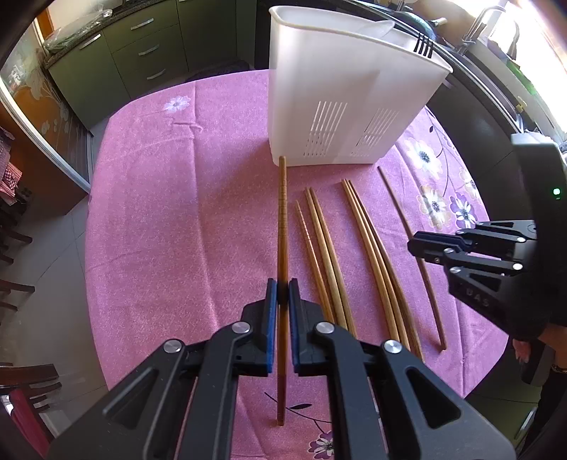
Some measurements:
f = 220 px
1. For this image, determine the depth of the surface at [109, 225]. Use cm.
19.2
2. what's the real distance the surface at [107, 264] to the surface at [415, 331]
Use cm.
34.1
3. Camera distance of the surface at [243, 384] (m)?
0.161
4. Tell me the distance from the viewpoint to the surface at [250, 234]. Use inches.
8.1
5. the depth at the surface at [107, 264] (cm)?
18.0
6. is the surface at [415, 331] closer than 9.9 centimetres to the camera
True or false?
false
